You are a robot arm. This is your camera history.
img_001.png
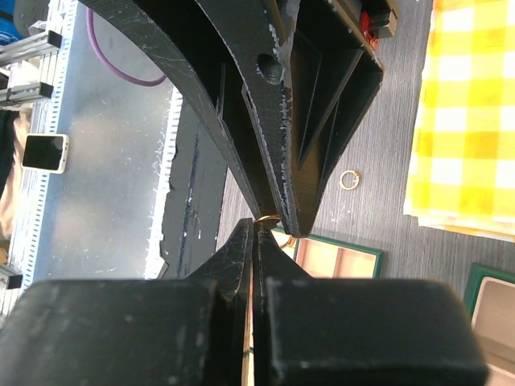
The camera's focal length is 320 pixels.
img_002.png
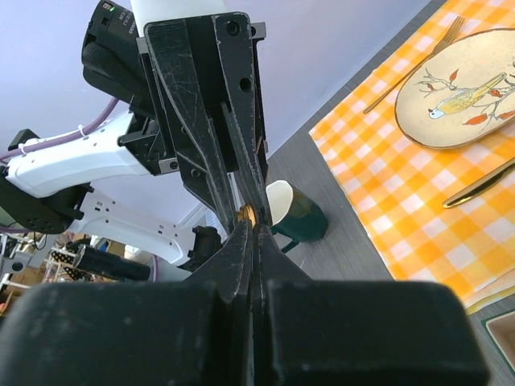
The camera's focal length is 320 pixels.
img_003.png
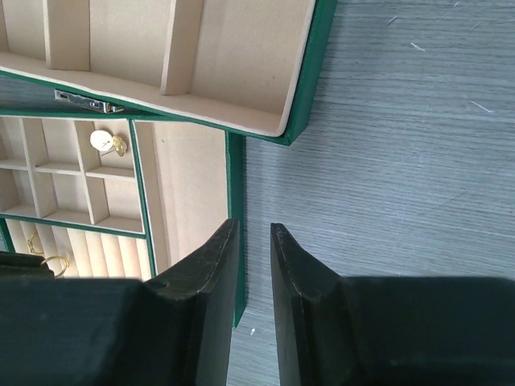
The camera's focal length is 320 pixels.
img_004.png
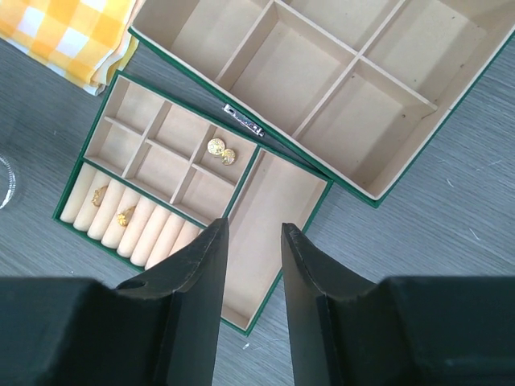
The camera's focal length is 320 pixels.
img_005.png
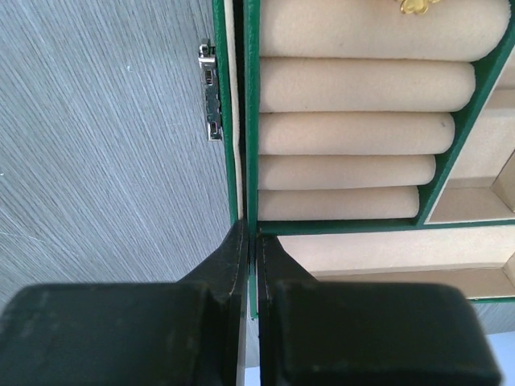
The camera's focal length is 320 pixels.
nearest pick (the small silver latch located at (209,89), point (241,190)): the small silver latch located at (209,89)
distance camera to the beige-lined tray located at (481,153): 15.4cm
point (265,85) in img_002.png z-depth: 73.5cm
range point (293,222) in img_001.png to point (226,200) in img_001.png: 30.4cm
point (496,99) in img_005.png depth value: 13.0cm
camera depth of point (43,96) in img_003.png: 23.8cm
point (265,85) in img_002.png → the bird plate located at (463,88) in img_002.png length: 40.5cm
